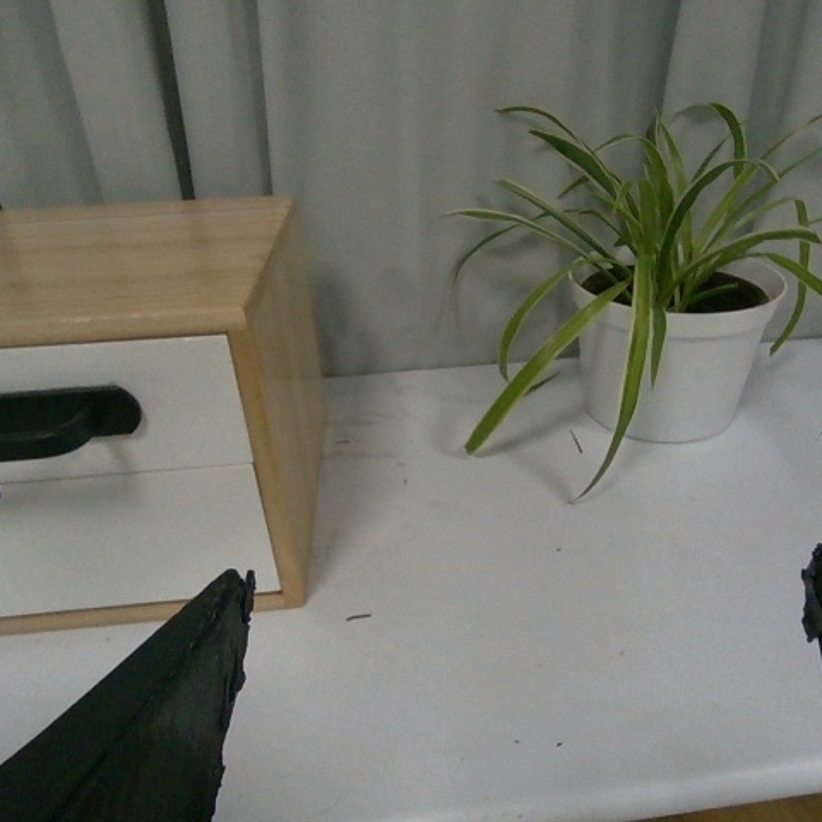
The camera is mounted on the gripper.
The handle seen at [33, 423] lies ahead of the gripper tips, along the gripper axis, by 21.0 centimetres.
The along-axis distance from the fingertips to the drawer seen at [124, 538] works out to 23.8 centimetres.
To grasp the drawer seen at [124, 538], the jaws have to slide left.
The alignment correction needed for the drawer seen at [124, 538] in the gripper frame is 19.8 centimetres to the left and 19.4 centimetres down.
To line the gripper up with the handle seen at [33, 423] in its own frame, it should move 20.9 centimetres to the left and 9.9 centimetres down.
